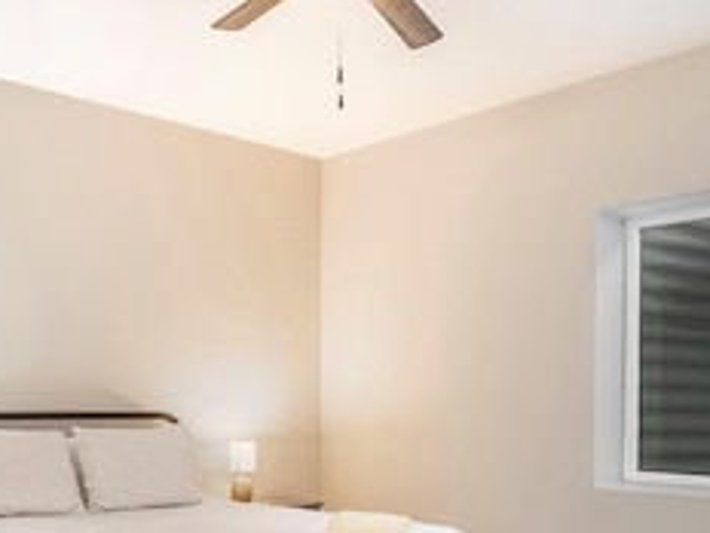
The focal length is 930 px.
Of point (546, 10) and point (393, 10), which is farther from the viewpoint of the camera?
point (546, 10)

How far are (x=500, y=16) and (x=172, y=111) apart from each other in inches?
79.4

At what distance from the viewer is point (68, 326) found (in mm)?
4707

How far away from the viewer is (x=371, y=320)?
5398 mm

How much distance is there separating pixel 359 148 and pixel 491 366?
1.64 m

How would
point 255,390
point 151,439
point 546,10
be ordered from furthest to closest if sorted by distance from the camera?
point 255,390
point 151,439
point 546,10

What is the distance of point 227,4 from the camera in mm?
3747

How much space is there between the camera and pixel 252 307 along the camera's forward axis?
17.8 feet

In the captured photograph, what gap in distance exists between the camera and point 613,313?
4.33m

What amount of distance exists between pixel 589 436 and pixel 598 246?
882 mm

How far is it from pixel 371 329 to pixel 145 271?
1292 mm

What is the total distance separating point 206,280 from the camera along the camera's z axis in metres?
5.25

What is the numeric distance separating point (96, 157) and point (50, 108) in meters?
0.31

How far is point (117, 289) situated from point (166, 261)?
1.07 feet

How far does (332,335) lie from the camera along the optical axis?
5.64 m

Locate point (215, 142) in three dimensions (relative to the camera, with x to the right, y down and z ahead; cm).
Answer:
(-76, -66, 540)

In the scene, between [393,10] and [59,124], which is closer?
[393,10]

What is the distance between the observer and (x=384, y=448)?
5208mm

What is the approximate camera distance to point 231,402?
17.2ft

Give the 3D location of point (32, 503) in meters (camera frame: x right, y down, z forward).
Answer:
(-1.33, 0.99, 3.84)

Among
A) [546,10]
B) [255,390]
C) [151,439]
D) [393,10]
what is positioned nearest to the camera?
[393,10]

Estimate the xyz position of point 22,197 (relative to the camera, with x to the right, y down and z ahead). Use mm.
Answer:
(-1566, -297, 4651)

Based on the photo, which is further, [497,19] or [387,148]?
[387,148]
